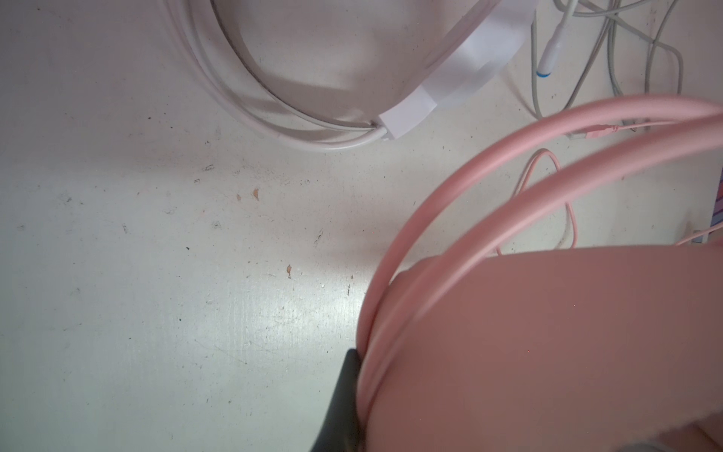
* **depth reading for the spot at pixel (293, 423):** 9.1 in
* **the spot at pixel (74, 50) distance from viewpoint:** 5.8 in
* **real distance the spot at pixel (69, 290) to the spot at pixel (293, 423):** 7.7 in
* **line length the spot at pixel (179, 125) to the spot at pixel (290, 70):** 3.4 in
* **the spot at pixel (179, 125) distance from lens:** 6.7 in
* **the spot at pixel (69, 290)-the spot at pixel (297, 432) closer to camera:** the spot at pixel (69, 290)
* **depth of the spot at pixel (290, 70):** 7.5 in
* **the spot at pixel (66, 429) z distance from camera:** 6.8 in
